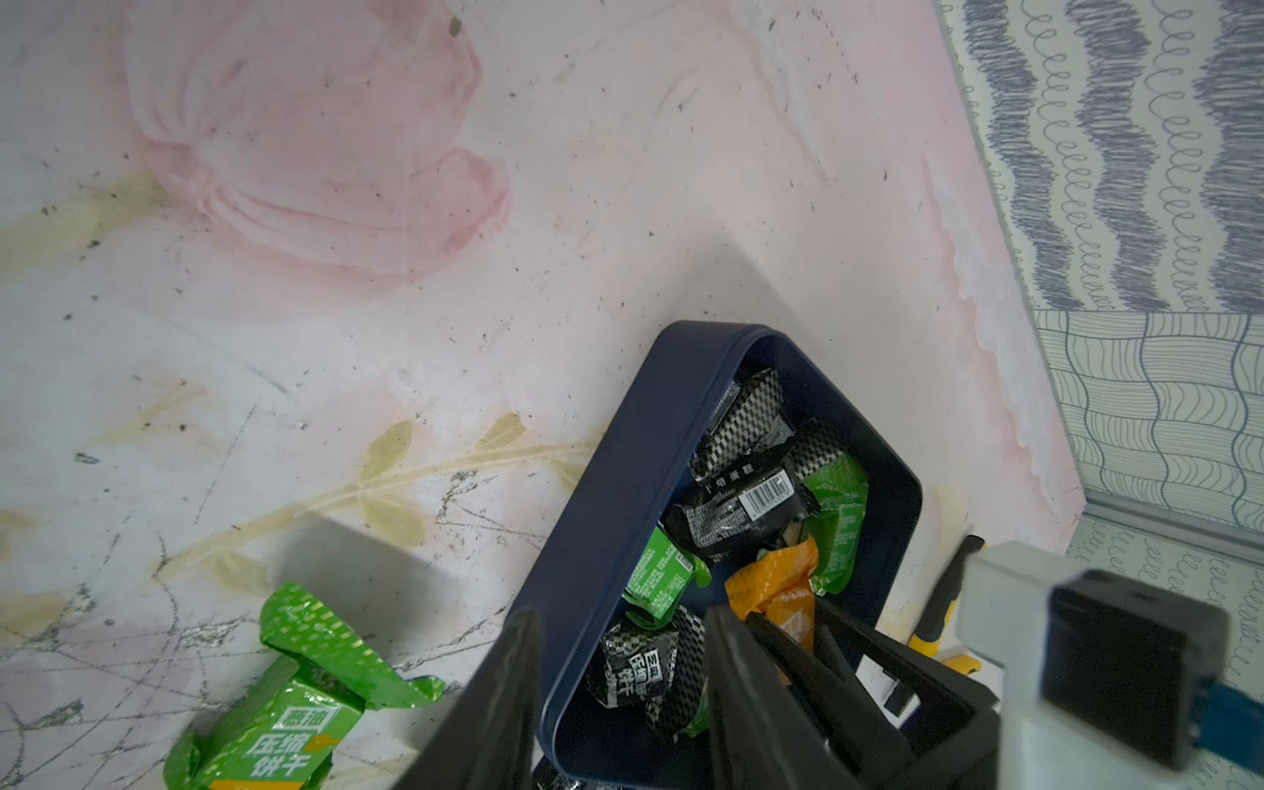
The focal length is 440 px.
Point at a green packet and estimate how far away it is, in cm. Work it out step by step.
Location: (836, 484)
Opposite edges: (804, 523), (862, 523)
Size in the image = 862 - 804 = 58 px
True size ~ 3.7 cm
Depth = focal length * true size / size in the image = 440 * 3.7 / 58 = 28.1 cm
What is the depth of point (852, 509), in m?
0.271
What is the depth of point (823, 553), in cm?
26.5
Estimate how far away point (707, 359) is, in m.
0.188
